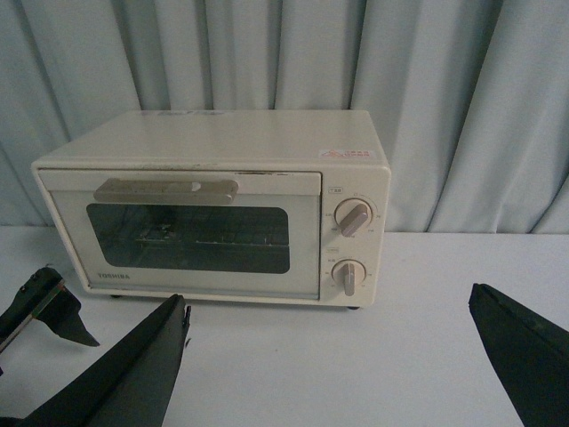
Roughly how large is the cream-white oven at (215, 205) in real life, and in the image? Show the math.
Real span ≈ 35.6 cm
Endpoints: (46, 203), (385, 209)
Apparent span = √((385 - 46)² + (209 - 203)²) = 339 px
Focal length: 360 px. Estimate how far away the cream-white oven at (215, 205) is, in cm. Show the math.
Distance = focal length · real span / apparent span = 360 · 35.6 / 339 = 37.8 cm
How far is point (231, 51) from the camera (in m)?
0.459
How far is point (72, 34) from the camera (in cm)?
45.2
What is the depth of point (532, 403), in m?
0.079
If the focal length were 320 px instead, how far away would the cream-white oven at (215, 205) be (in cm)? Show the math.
Distance = focal length · real span / apparent span = 320 · 35.6 / 339 = 33.6 cm
